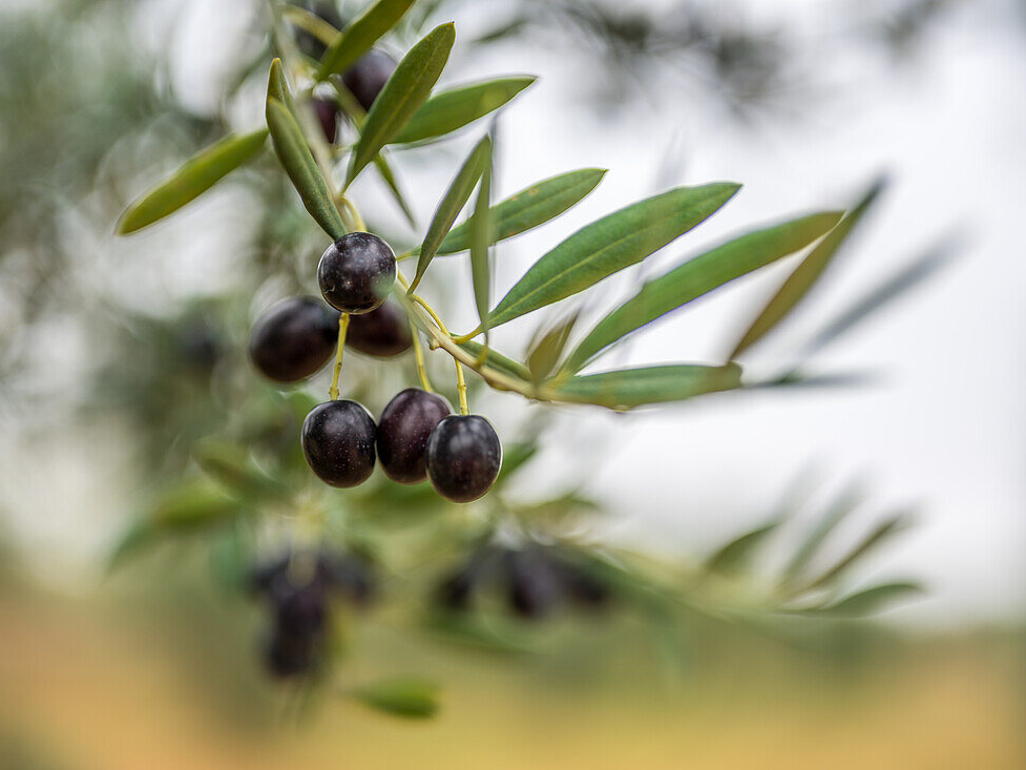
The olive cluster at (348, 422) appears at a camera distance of 22cm.
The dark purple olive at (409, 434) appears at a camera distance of 22cm.
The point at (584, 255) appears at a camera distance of 21cm.
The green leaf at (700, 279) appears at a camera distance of 20cm.
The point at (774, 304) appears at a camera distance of 18cm.
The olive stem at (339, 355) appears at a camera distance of 23cm.
